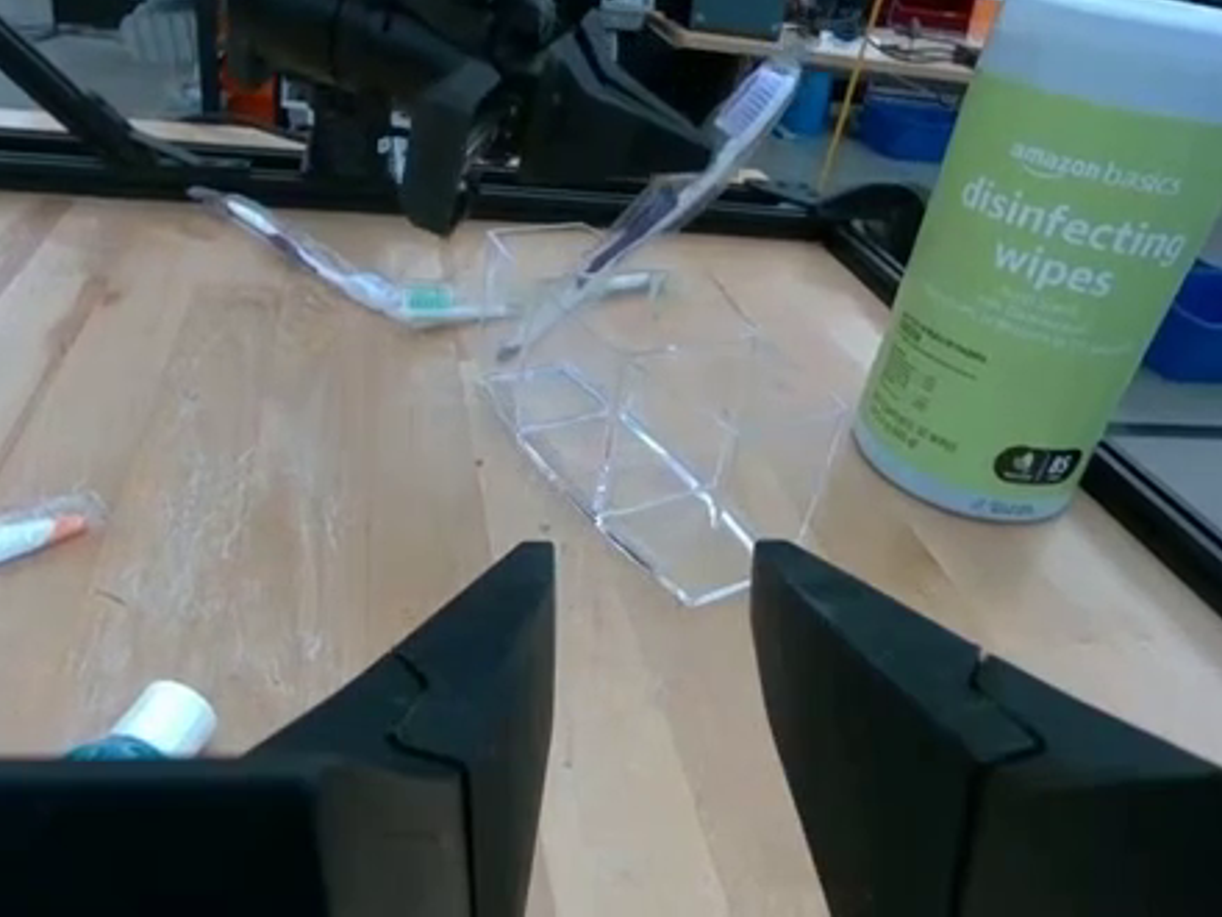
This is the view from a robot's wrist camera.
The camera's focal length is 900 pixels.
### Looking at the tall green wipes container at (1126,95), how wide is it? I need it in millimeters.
About 98 mm across.

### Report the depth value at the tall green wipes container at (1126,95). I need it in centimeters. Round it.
It's about 31 cm away.

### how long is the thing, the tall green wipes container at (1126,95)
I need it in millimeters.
Approximately 210 mm.

